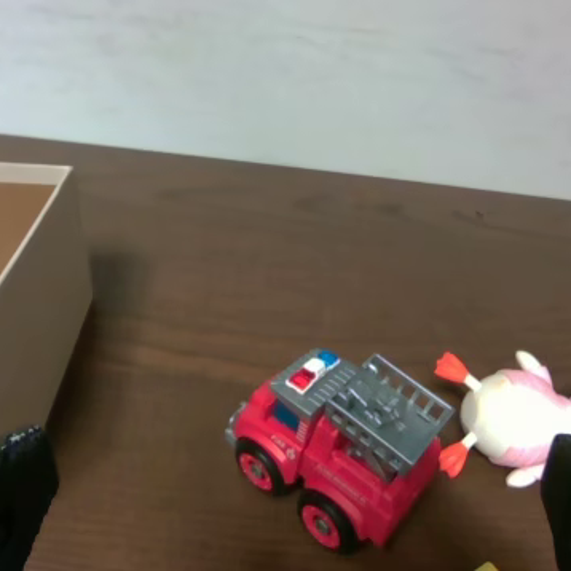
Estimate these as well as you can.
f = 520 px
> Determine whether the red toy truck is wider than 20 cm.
no
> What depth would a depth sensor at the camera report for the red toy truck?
22.4 cm
